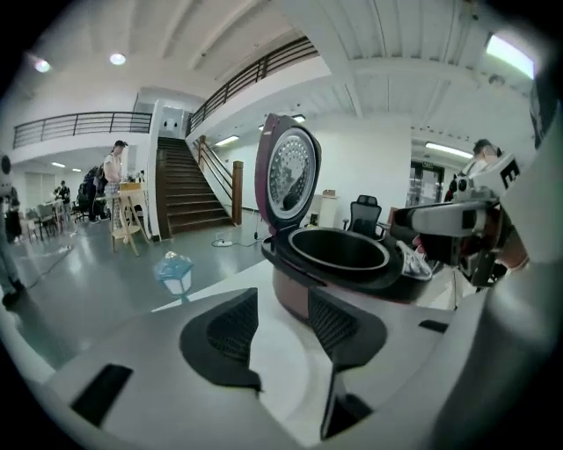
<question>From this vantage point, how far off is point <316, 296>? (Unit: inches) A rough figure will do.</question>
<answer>3 inches</answer>
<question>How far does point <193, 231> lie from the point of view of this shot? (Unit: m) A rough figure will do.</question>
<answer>2.03 metres</answer>
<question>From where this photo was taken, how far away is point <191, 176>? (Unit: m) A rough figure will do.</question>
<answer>2.84 metres</answer>
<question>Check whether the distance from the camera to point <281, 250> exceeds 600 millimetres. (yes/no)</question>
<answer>no</answer>
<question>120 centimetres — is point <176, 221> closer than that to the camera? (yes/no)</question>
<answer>no</answer>
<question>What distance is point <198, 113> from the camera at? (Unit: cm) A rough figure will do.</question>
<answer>329 centimetres</answer>
